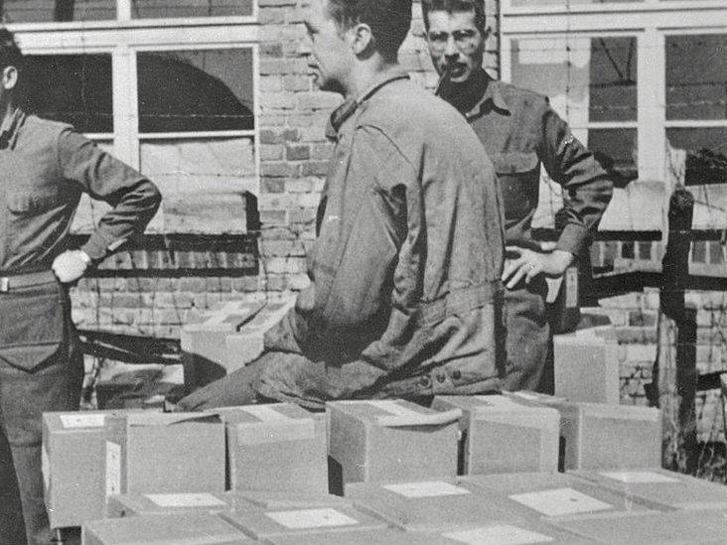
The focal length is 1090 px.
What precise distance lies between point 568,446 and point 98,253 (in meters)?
1.89

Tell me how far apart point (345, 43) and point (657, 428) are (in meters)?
1.62

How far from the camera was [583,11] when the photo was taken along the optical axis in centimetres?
443

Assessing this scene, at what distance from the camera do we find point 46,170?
3952 mm

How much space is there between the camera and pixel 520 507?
7.76ft

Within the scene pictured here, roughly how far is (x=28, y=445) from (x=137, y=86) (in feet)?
5.16

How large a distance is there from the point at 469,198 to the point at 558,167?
727mm

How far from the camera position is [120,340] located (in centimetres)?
447

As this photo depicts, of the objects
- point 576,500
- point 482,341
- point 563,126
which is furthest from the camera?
point 563,126

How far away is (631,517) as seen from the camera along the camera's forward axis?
2.24 metres

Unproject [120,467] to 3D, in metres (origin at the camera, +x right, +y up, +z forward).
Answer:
(-0.62, -0.50, 2.78)

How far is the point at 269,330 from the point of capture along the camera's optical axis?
3.70 m

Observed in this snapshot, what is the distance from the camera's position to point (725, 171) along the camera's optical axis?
443 cm

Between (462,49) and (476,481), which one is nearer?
(476,481)

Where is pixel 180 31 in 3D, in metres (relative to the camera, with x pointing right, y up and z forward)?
(-0.77, 1.01, 4.54)

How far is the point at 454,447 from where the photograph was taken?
2857mm

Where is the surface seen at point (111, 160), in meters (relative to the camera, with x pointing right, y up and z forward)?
(-0.93, 0.41, 3.98)

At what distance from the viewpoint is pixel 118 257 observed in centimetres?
443

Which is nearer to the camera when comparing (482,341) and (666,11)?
(482,341)

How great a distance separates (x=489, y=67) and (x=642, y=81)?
660 millimetres

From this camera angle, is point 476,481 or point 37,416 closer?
point 476,481

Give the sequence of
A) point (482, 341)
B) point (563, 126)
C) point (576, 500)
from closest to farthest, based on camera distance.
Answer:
1. point (576, 500)
2. point (482, 341)
3. point (563, 126)

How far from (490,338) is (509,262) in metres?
0.52
